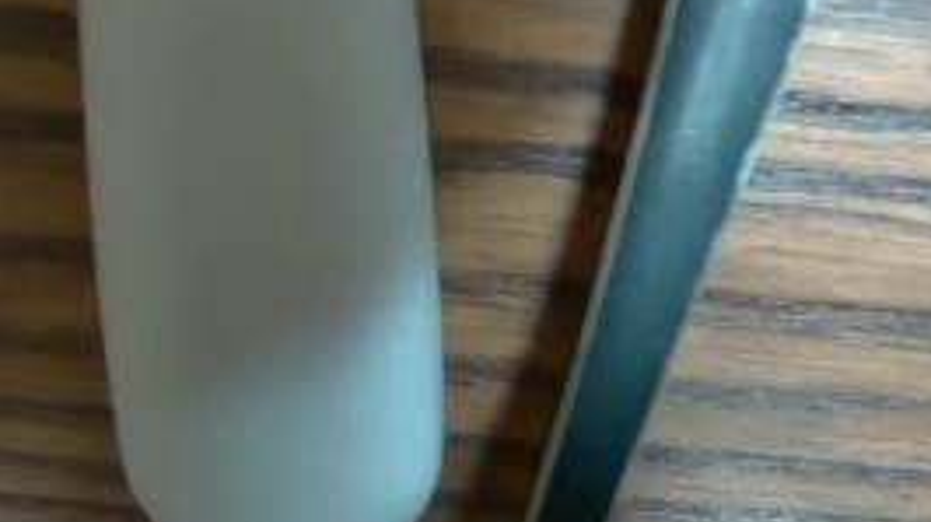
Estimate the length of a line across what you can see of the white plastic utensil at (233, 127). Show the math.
True size ≈ 2.1 cm
Edges: (87, 138), (423, 115)
Apparent size = sqrt((423 - 87)^2 + (138 - 115)^2) = 337 px
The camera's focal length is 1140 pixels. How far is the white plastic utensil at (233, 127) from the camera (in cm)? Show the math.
Distance = focal length * true size / apparent size = 1140 * 2.1 / 337 = 7.1 cm
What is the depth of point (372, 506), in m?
0.08
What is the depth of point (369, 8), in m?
0.07
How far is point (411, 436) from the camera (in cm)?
7.8
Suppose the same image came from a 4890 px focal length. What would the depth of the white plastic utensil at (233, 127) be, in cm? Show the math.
Distance = focal length * true size / apparent size = 4890 * 2.1 / 337 = 30.5 cm
